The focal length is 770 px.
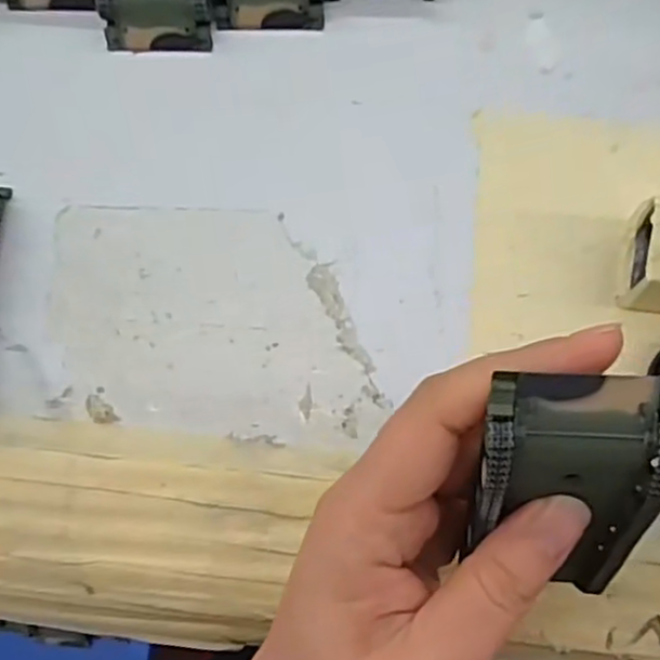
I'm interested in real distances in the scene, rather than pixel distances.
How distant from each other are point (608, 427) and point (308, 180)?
0.575 feet

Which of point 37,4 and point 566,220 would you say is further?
point 37,4

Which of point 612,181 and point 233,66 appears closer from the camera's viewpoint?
point 612,181

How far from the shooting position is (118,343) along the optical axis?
30.1 centimetres

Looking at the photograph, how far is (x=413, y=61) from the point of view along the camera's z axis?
0.318 metres

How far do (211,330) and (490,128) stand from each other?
0.431ft

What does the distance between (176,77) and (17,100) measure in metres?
0.067

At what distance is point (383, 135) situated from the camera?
0.311 m

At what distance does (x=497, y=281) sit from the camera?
288 mm

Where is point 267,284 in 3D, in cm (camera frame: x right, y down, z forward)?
(-2.3, -1.6, 30.1)

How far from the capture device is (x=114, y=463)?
0.934 feet

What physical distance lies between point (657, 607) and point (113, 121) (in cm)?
27.8

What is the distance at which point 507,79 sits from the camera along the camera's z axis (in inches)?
12.22

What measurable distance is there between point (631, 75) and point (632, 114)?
0.015 metres

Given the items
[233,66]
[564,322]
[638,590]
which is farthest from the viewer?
[233,66]

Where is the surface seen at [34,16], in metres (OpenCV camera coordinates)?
(-0.121, -0.125, 0.343)

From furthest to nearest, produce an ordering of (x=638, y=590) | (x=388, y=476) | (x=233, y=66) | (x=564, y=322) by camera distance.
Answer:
1. (x=233, y=66)
2. (x=564, y=322)
3. (x=638, y=590)
4. (x=388, y=476)

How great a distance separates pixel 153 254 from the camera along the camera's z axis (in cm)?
30.9

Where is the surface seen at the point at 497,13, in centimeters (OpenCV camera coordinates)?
(6.6, -12.0, 31.8)

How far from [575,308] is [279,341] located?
0.110 m

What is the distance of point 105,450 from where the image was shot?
0.288 m

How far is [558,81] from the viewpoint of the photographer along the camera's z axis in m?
0.309
